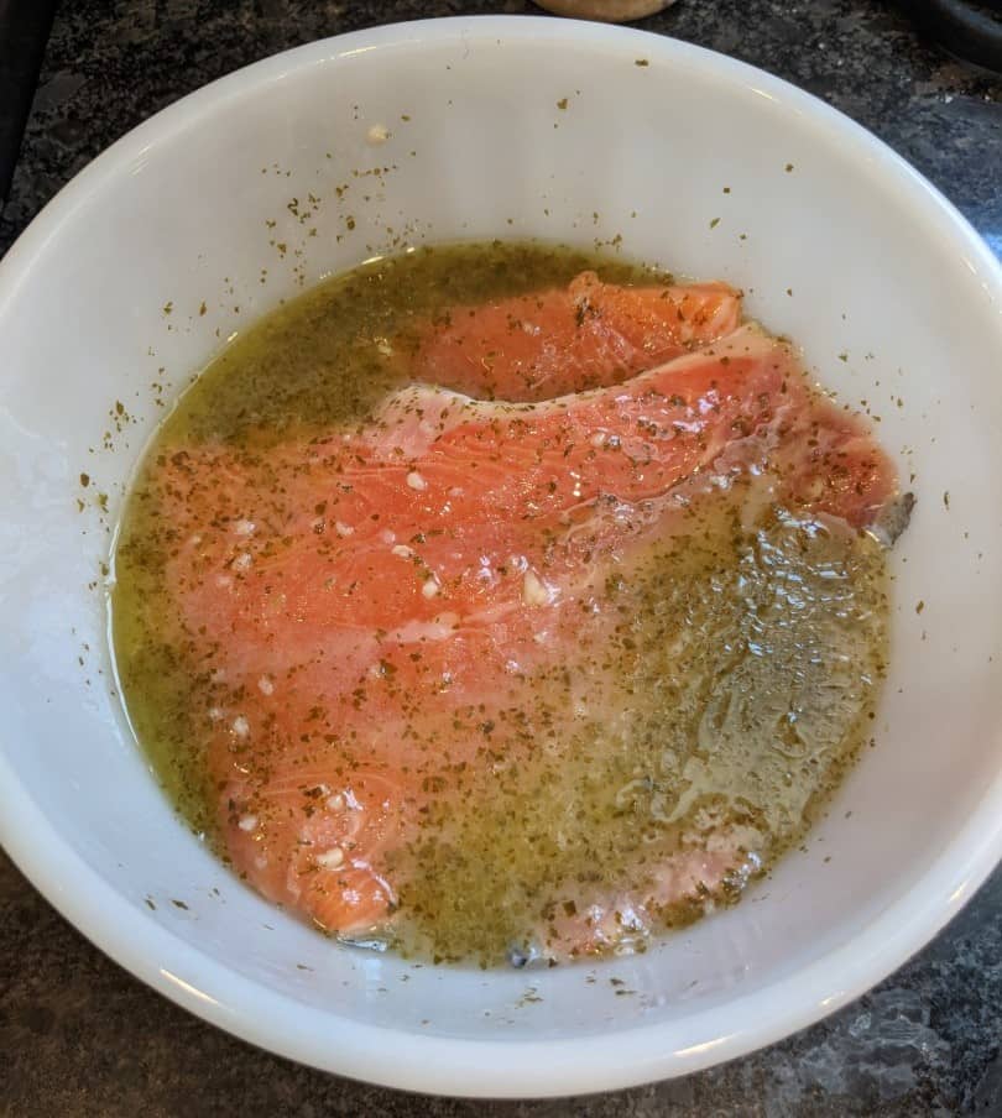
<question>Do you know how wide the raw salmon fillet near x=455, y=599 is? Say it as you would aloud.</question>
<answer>Twelve centimetres</answer>
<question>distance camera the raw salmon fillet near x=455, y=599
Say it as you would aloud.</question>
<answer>Thirty-three centimetres</answer>
